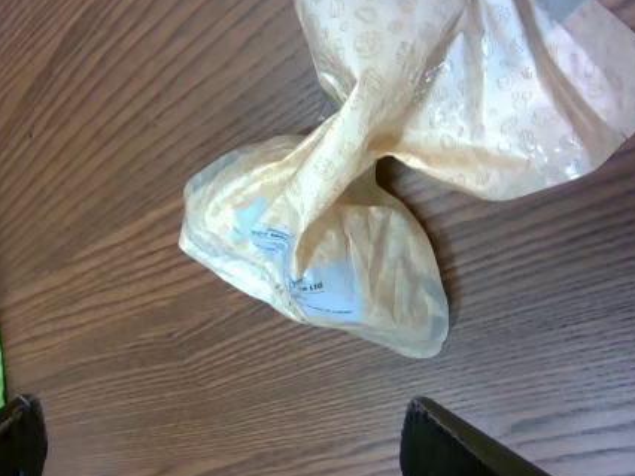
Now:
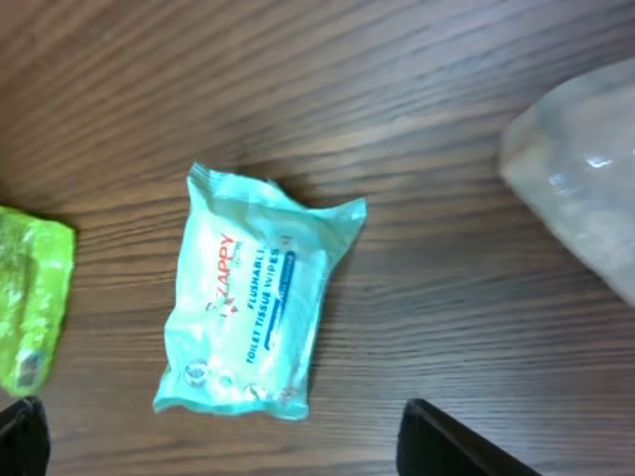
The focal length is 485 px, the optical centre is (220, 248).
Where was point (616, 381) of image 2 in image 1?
[328, 373]
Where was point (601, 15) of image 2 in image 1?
[227, 130]
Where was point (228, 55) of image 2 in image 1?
[49, 187]
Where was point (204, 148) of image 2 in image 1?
[53, 251]
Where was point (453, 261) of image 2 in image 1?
[210, 304]
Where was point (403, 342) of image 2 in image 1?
[203, 369]
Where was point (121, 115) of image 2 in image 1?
[2, 237]
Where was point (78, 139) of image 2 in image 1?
out of view
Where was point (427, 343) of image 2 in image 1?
[216, 368]
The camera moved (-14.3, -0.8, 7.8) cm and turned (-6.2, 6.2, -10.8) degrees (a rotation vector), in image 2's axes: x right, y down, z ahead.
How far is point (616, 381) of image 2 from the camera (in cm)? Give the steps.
Same point in image 1: (328, 373)
Lens distortion: small
With the camera's turn undone = (328, 373) rotated by (6.2, -6.2, 10.8) degrees = (253, 329)
Disparity in x = 253 - 616 = -363 px
Pixels from centre = 253 - 220 = 33 px
Depth = (focal length * move right - pixels from centre * move ahead) / disparity = (485 * (-14.3) - 33 * 7.8) / (-363) = (-6935.5 - 257.4) / (-363) = -7192.9 / (-363) = 19.8 cm
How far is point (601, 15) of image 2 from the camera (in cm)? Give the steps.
Same point in image 1: (227, 130)
Lens distortion: small
With the camera's turn undone = (227, 130) rotated by (6.2, -6.2, 10.8) degrees = (202, 71)
Disparity in x = 202 - 601 = -399 px
Pixels from centre = 202 - 220 = -18 px
Depth = (focal length * move right - pixels from centre * move ahead) / disparity = (485 * (-14.3) - (-18) * 7.8) / (-399) = (-6935.5 - (-140.4)) / (-399) = -6795.1 / (-399) = 17.0 cm
